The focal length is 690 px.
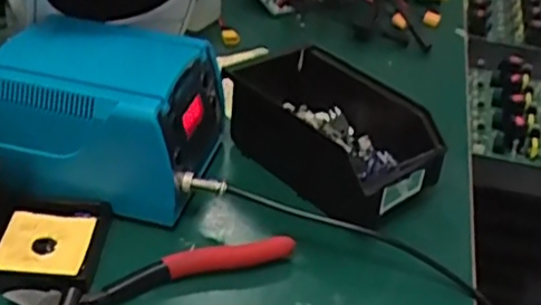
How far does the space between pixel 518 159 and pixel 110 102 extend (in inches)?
30.29

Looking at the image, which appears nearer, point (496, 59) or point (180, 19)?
point (180, 19)

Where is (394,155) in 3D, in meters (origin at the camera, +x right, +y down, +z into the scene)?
(0.102, 0.003, 0.564)

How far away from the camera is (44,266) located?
17.24 inches

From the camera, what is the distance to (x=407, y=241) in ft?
1.55

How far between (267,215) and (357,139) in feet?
0.44

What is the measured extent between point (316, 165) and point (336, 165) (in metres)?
0.02

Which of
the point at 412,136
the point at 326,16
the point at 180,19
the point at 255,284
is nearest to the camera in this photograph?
the point at 255,284

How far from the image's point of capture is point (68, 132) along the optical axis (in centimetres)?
46.7

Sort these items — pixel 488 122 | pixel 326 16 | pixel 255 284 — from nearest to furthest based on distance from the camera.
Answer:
pixel 255 284, pixel 326 16, pixel 488 122

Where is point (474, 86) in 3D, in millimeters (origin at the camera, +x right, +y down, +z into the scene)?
(381, -123, 1274)

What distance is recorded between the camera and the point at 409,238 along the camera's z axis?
477mm

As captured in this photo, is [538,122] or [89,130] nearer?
[89,130]

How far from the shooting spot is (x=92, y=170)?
0.48 m

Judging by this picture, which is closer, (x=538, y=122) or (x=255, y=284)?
(x=255, y=284)

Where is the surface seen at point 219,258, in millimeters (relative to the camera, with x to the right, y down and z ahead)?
(-34, 70, 456)

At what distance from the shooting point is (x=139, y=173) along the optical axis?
0.47 meters

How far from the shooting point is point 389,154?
567mm

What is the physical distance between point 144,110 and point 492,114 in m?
0.85

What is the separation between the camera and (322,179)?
0.50m

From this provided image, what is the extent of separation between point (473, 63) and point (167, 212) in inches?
41.14

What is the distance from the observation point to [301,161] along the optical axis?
1.684 ft

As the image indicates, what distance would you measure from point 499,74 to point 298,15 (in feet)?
1.96
